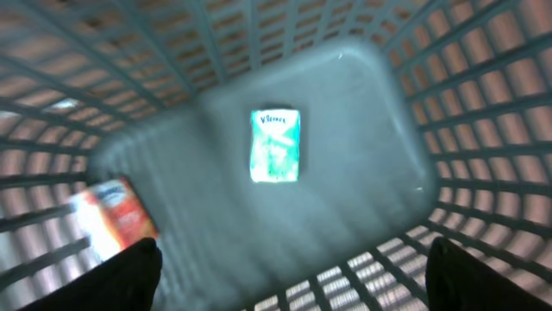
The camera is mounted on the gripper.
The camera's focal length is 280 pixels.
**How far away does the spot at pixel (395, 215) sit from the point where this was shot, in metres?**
Estimated at 0.32m.

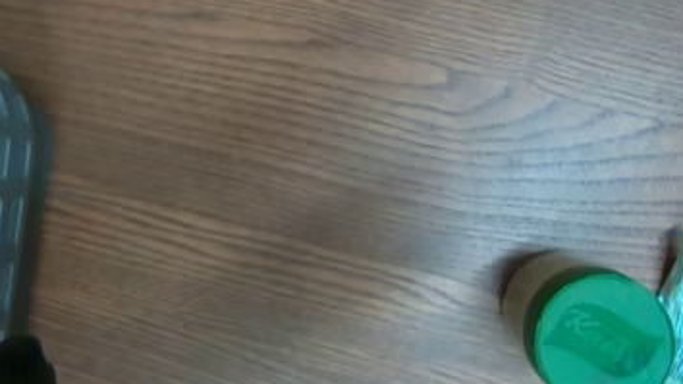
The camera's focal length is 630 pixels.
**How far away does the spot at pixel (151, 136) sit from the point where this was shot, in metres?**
Estimated at 0.39m.

